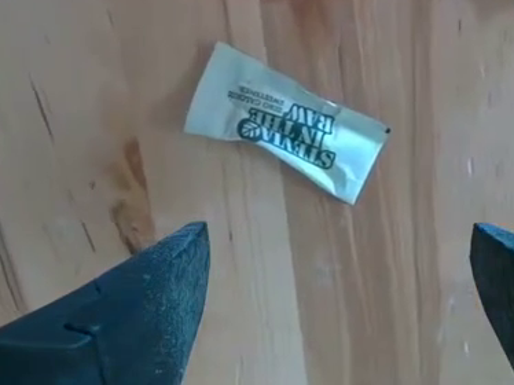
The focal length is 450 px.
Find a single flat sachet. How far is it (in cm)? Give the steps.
Position in the image: (285, 121)
Endpoints: (198, 84), (373, 165)
Apparent size = sqrt((373 - 198)^2 + (165 - 84)^2) = 193 px
Actual size: about 6.2 cm
Distance from the camera = focal length * actual size / apparent size = 450 * 6.2 / 193 = 14.5 cm
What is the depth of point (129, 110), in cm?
13.9
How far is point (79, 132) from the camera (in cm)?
13.9
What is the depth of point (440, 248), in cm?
16.2
